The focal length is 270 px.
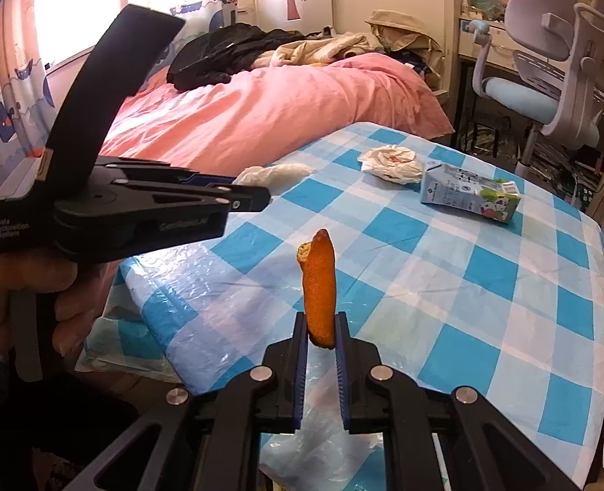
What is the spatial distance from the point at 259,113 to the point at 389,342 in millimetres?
424

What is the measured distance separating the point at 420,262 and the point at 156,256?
0.275m

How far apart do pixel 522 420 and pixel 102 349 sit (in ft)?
1.495

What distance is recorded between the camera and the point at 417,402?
2.28 inches

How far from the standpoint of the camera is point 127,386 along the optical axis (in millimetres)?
360

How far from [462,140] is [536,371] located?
4.790 feet

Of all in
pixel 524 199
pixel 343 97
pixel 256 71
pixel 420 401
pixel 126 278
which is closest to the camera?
pixel 420 401

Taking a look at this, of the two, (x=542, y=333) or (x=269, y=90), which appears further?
(x=269, y=90)

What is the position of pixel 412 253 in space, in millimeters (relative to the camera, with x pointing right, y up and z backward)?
(106, -7, -249)

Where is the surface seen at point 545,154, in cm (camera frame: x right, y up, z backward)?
(129.1, 51.0, -96.1)

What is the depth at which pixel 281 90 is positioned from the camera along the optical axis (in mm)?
535

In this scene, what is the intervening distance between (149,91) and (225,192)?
1.285 metres

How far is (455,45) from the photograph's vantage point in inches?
31.55

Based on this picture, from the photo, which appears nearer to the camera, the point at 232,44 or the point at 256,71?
the point at 256,71

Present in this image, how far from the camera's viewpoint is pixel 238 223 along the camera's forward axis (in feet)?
0.989

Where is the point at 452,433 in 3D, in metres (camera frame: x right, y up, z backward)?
(0.038, -0.049, -0.051)

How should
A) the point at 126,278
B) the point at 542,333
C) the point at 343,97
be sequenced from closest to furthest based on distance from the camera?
1. the point at 542,333
2. the point at 126,278
3. the point at 343,97

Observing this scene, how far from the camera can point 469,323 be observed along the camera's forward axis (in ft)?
0.609

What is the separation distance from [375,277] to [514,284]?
0.144 m

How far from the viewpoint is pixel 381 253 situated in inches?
9.95

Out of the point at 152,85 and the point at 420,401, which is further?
the point at 152,85

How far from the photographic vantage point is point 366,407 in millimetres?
62

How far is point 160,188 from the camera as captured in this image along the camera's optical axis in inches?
4.61
